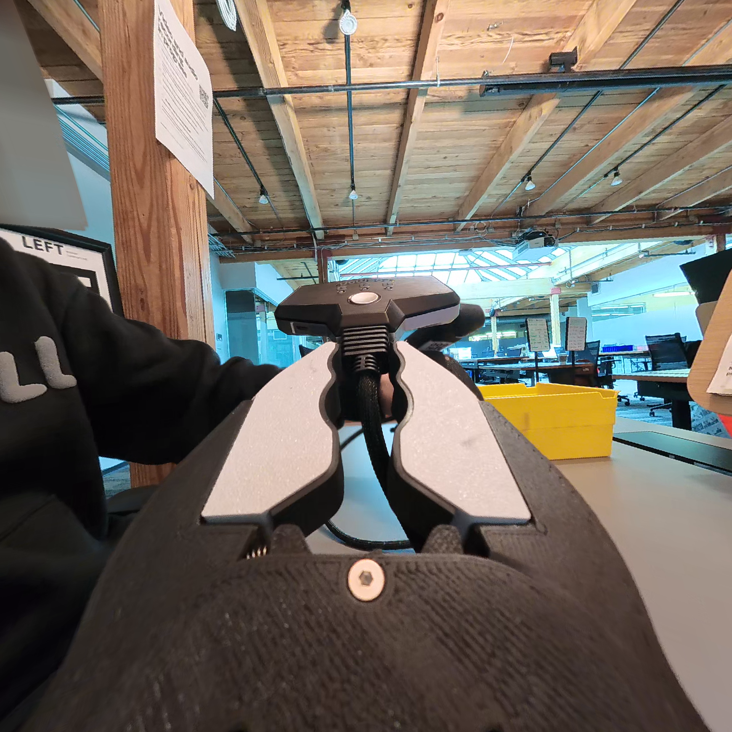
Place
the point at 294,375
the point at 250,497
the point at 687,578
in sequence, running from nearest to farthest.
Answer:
the point at 250,497 → the point at 294,375 → the point at 687,578

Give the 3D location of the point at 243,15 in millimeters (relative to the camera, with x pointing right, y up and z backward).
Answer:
(-777, 2229, -1953)

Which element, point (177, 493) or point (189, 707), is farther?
point (177, 493)

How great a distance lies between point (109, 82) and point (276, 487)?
1253 mm

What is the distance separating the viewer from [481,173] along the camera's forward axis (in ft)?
13.887

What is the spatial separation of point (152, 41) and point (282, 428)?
3.829ft

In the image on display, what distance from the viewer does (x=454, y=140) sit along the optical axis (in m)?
3.576

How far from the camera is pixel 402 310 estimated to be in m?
0.158

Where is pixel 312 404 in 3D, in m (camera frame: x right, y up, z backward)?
(-0.016, -0.011, -0.092)

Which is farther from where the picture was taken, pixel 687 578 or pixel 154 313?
pixel 154 313

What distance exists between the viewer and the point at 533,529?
61 mm

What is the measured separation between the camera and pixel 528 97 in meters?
3.054

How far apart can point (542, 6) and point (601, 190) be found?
352.8 centimetres

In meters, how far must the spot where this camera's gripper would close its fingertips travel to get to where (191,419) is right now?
0.348

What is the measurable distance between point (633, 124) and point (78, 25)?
16.448 ft

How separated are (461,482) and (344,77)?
3.717 metres

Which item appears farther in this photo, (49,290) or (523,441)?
(49,290)

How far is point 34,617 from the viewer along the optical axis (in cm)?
21.9

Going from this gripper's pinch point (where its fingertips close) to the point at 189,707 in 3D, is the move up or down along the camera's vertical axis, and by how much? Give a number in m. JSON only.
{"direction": "down", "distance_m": 0.050}

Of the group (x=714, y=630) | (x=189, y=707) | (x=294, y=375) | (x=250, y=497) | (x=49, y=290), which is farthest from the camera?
(x=49, y=290)

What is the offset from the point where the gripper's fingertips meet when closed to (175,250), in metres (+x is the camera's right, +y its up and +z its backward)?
(-0.503, 0.298, -0.667)

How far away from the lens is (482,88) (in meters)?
2.492

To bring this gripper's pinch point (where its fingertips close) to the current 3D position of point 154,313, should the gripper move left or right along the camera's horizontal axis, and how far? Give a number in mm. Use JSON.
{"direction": "left", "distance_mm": 558}

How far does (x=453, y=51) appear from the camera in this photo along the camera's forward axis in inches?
100.80

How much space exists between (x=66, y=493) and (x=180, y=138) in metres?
0.956

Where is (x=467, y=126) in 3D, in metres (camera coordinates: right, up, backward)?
(1.121, 2.638, -3.375)

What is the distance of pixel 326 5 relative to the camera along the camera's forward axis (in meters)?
2.184
